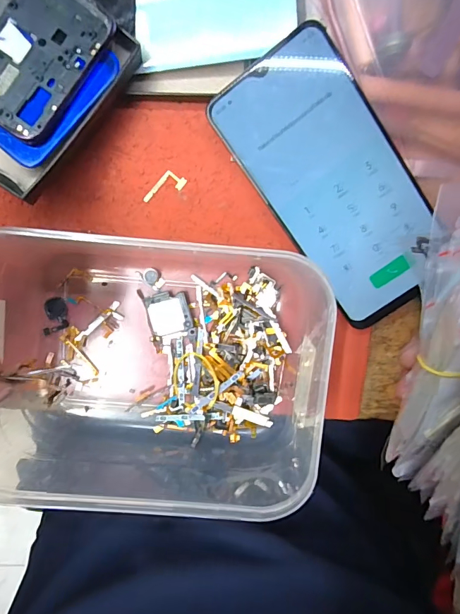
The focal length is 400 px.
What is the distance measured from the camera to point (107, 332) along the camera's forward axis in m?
0.244

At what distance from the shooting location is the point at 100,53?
0.189 meters

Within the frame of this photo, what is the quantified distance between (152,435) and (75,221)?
13.9 cm

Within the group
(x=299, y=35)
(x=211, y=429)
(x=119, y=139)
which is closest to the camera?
(x=299, y=35)

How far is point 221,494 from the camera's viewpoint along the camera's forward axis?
0.252 m

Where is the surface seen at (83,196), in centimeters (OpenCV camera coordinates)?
(-8.6, -6.5, 23.3)

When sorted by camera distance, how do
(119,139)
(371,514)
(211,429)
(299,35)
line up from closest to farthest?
(299,35)
(119,139)
(211,429)
(371,514)

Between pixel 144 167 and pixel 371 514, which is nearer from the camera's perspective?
pixel 144 167

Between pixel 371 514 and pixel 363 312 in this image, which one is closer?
pixel 363 312

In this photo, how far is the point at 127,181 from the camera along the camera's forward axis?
9.12 inches

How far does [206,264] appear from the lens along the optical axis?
9.49 inches

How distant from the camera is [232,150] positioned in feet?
0.693

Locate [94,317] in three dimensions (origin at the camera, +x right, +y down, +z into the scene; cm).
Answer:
(-8.2, 0.6, 24.2)

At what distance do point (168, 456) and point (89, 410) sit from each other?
0.058 meters

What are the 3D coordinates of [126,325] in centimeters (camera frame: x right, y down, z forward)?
(-6.3, 1.1, 24.3)

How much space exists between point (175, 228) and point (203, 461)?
0.147 m

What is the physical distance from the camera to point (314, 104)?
204 millimetres

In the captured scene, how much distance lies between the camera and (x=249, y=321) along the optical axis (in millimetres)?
241

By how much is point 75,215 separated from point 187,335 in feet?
0.318

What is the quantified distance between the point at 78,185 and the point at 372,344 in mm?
206

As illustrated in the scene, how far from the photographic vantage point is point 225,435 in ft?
0.823

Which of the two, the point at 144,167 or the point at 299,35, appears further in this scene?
the point at 144,167
